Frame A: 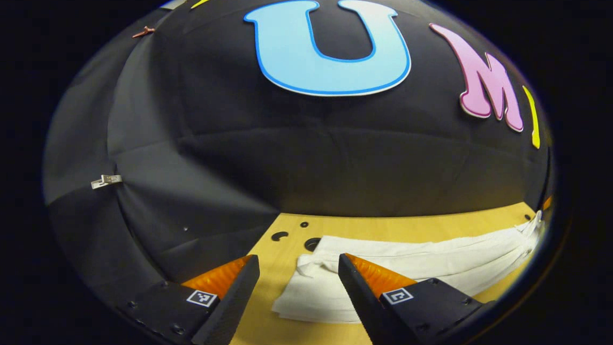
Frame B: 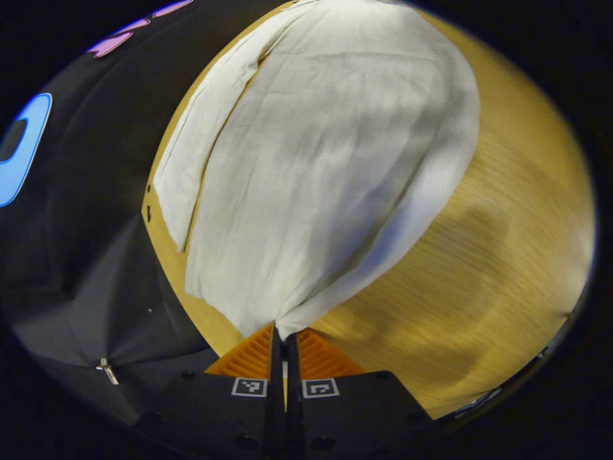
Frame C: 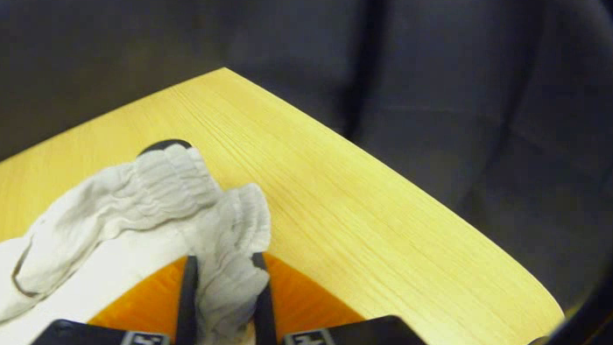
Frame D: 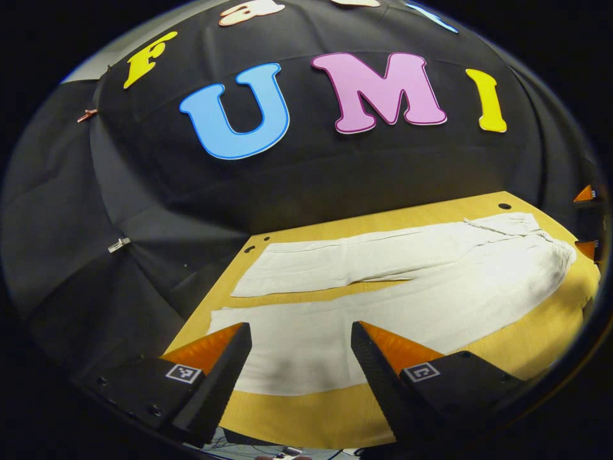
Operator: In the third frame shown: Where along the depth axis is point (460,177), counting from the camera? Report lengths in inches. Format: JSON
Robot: {"estimate_in": 21}
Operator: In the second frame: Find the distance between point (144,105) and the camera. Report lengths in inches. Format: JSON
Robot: {"estimate_in": 11}
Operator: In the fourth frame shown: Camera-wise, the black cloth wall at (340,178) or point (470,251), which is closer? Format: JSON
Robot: {"estimate": "point (470,251)"}
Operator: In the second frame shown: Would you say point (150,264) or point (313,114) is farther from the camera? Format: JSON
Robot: {"estimate": "point (150,264)"}
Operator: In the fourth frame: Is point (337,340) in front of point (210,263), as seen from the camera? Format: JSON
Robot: {"estimate": true}
